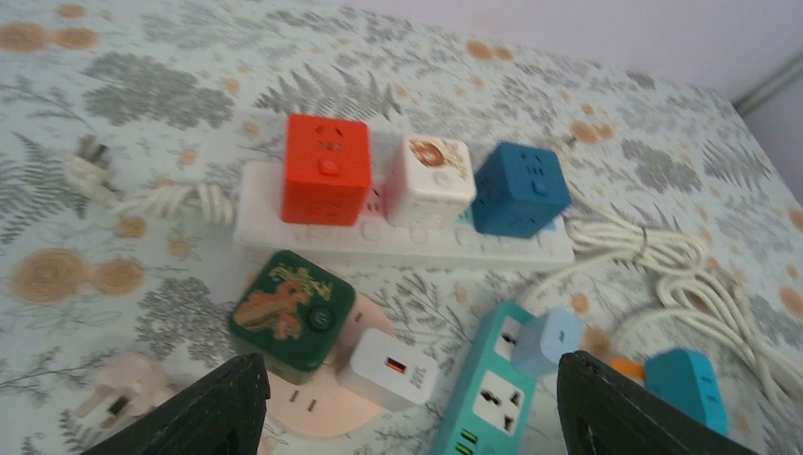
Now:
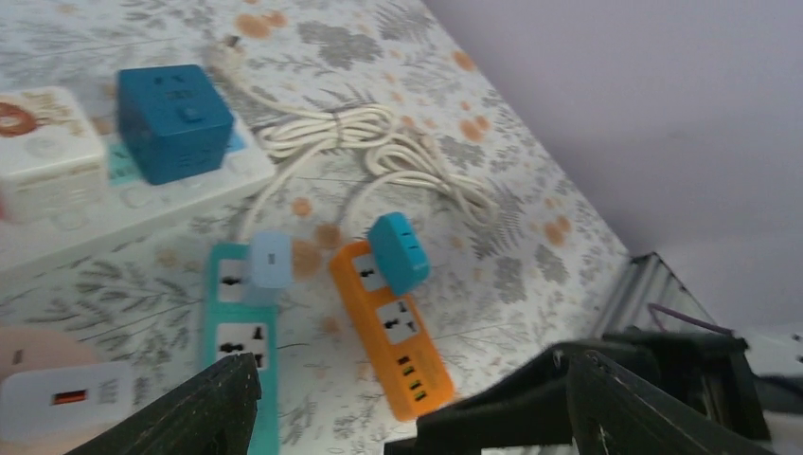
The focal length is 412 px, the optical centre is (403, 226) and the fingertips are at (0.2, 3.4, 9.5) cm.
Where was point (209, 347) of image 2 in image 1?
[474, 385]
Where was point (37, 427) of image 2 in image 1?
[372, 375]
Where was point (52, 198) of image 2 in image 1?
[422, 216]
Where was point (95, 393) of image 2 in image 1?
[410, 373]
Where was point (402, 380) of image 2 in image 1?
out of view
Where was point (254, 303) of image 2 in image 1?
[523, 369]
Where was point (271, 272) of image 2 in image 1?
[557, 348]
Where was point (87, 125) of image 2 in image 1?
[470, 173]
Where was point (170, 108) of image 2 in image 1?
[527, 179]
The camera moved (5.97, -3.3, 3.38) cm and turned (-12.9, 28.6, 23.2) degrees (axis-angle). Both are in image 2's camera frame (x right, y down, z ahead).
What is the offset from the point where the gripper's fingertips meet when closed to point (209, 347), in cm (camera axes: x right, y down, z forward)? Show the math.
In image 1: (474, 385)
Lens distortion: small
Corrected for the turn = (474, 385) rotated by (12.9, -28.6, -23.2) degrees = (307, 290)
Disparity in x = 307 - 209 = 98 px
Pixels from centre = 307 - 403 = -96 px
Depth = (focal length * move right - pixels from centre * move ahead) / disparity = (412 * 5.97 - (-96) * 3.38) / 98 = (2459.64 - (-324.48)) / 98 = 2784.12 / 98 = 28.4 cm
Right of the camera = (x - centre x) * depth / focal length = (209 - 403) * 28.4 / 412 = -13.4 cm
Down from the camera = (y - centre y) * depth / focal length = (347 - 226) * 28.4 / 412 = 8.3 cm
Offset = (right, down, depth) - fingertips = (-13.4, 8.3, 28.4) - (0.2, 3.4, 9.5) = (-13.6, 4.9, 18.9) cm
Would the fingertips close on that exact spot? no
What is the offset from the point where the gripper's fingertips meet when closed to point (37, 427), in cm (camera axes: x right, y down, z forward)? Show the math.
In image 1: (372, 375)
Lens distortion: small
Corrected for the turn = (372, 375) rotated by (12.9, -28.6, -23.2) degrees = (205, 334)
Disparity in x = 205 - 37 = 168 px
Pixels from centre = 205 - 403 = -198 px
Depth = (focal length * move right - pixels from centre * move ahead) / disparity = (412 * 5.97 - (-198) * 3.38) / 168 = (2459.64 - (-669.24)) / 168 = 3128.88 / 168 = 18.6 cm
Right of the camera ~ -16.7 cm
Down from the camera ~ 9.2 cm
Offset = (right, down, depth) - fingertips = (-16.7, 9.2, 18.6) - (0.2, 3.4, 9.5) = (-16.9, 5.8, 9.1) cm
Would the fingertips close on that exact spot? no
